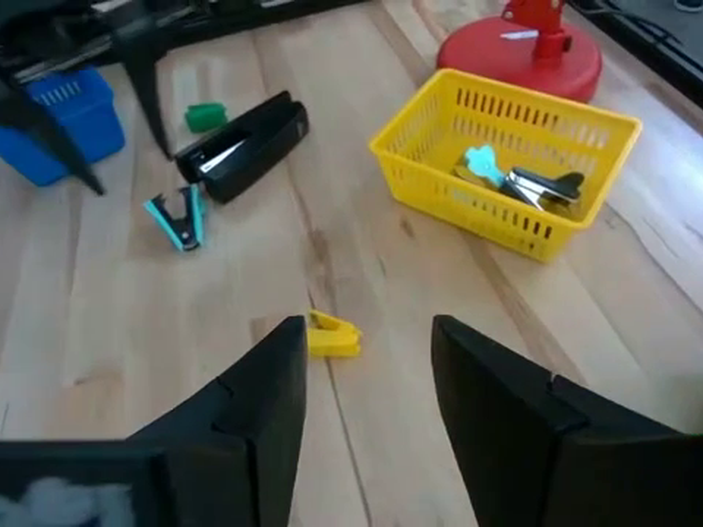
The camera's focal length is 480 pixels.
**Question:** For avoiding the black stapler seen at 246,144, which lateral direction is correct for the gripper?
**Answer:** right

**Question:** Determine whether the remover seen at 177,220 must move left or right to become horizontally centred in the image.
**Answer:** right

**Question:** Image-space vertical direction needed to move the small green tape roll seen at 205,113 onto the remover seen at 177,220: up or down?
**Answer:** down

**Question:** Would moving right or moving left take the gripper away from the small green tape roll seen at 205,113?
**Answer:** right

